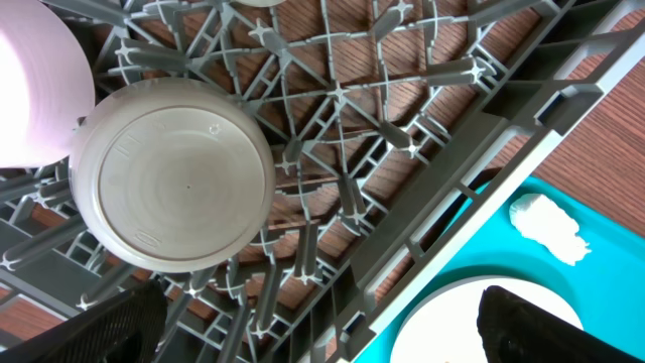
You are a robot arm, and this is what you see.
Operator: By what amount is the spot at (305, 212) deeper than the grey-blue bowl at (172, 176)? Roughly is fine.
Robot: ~12cm.
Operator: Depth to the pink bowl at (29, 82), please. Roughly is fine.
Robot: ~19cm.
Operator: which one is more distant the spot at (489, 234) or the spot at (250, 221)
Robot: The spot at (489, 234).
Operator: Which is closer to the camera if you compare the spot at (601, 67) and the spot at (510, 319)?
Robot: The spot at (510, 319).
